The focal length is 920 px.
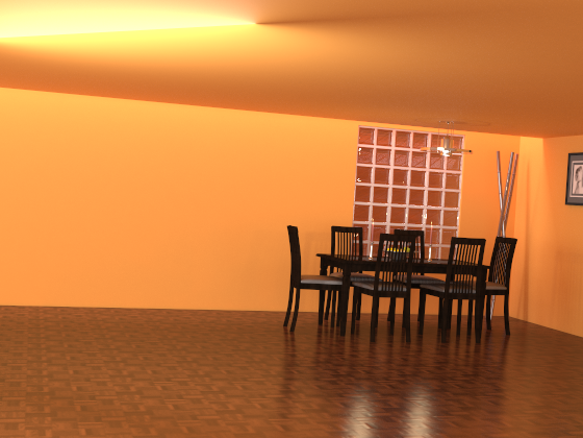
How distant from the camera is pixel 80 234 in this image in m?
7.80

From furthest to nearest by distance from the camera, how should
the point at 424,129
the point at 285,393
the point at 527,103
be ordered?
1. the point at 424,129
2. the point at 527,103
3. the point at 285,393

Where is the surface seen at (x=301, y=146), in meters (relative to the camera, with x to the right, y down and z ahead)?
(0.09, -0.65, 8.27)

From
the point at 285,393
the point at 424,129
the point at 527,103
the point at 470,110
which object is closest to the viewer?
the point at 285,393

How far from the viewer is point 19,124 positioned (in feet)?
25.1

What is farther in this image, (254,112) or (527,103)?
(254,112)

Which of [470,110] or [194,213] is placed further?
[194,213]

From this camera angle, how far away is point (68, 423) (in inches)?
158

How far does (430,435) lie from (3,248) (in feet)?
15.3

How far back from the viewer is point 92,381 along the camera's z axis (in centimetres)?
491

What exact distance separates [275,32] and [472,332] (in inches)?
171

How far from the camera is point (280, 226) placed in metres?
8.25

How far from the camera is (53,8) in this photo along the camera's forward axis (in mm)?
3763

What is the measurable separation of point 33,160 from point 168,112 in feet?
3.82

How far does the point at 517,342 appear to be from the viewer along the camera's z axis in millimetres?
7134

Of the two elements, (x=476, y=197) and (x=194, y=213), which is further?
(x=476, y=197)

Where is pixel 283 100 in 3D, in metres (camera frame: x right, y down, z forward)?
(-0.05, -0.86, 6.69)

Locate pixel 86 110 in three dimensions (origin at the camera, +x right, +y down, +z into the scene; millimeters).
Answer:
(-1688, -902, 7768)

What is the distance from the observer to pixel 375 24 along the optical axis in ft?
11.7

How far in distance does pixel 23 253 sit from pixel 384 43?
4.63 m

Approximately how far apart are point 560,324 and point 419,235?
1.47 metres

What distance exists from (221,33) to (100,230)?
161 inches

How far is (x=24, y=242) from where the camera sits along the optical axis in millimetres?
7686
